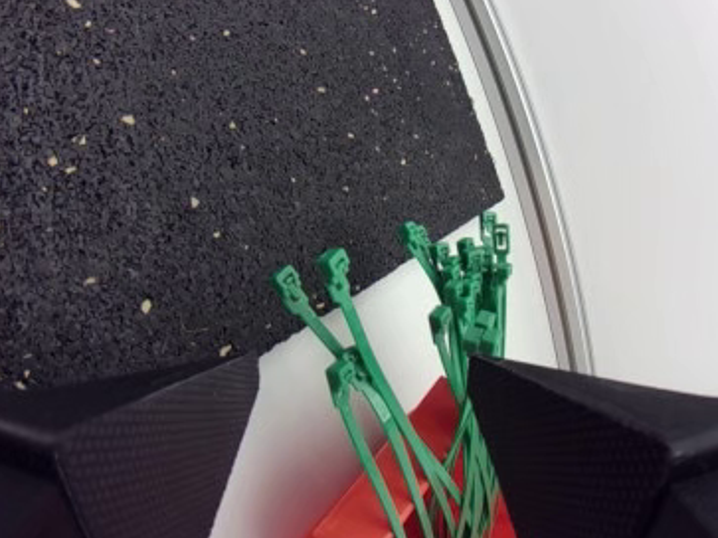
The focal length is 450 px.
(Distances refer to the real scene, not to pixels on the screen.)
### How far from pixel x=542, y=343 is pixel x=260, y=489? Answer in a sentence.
The actual distance between pixel x=260, y=489 and pixel x=542, y=343 is close to 38.3 centimetres.

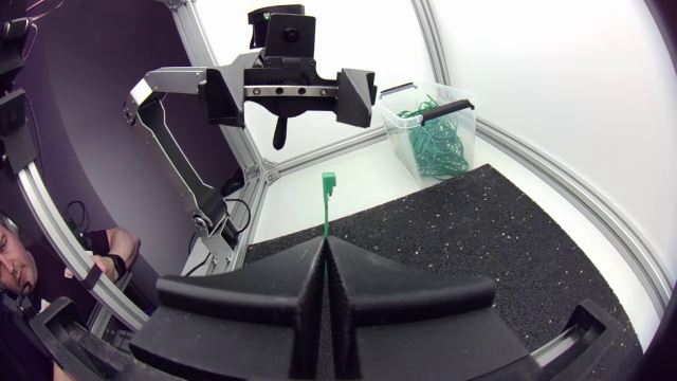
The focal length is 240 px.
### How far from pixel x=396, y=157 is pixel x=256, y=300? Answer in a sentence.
The actual distance between pixel x=256, y=300 and pixel x=396, y=157 is close to 67.3 centimetres.

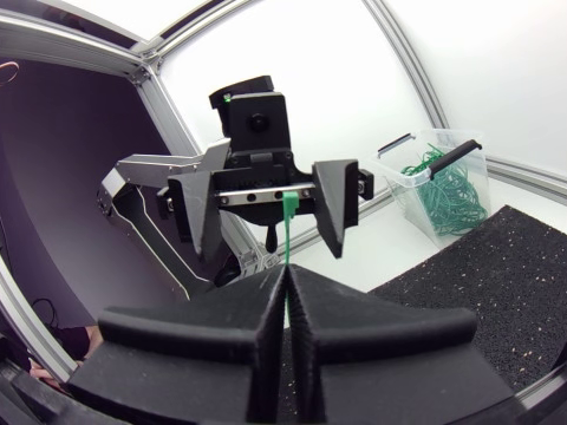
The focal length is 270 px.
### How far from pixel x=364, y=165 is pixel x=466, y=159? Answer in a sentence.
The actual distance between pixel x=466, y=159 and pixel x=364, y=165 is close to 40.3 centimetres.

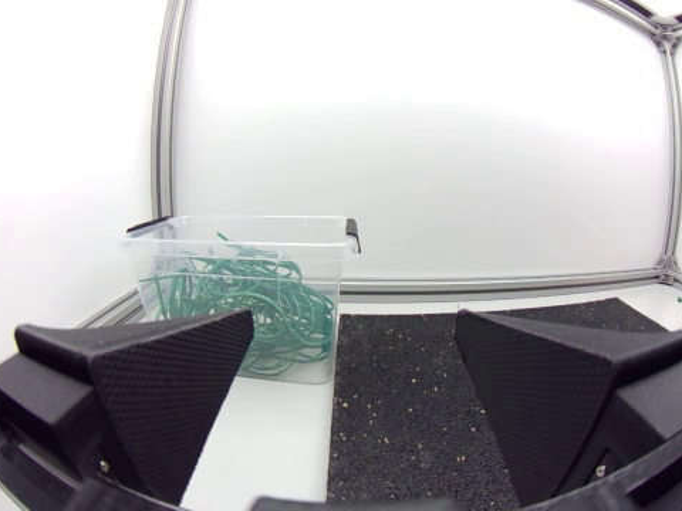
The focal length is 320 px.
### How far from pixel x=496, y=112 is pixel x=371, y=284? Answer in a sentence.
The actual distance between pixel x=371, y=284 and pixel x=496, y=112 is close to 43.1 centimetres.

